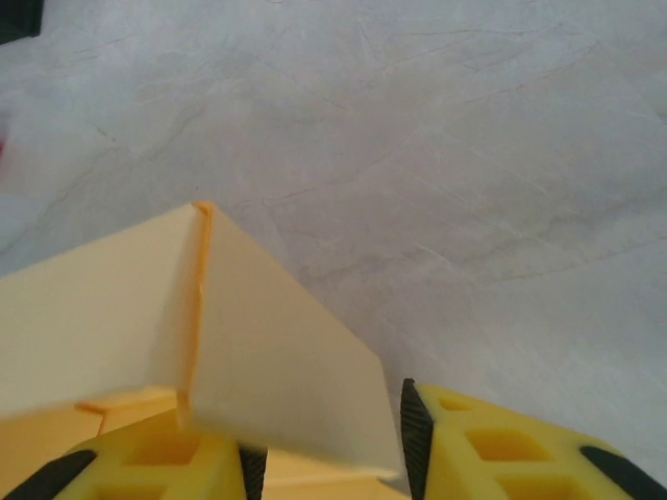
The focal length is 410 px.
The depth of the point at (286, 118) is 19.8 cm.
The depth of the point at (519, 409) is 14.8 cm.
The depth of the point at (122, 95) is 23.6 cm.
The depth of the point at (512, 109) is 16.5 cm.
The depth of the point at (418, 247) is 16.8 cm.
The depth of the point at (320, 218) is 18.4 cm.
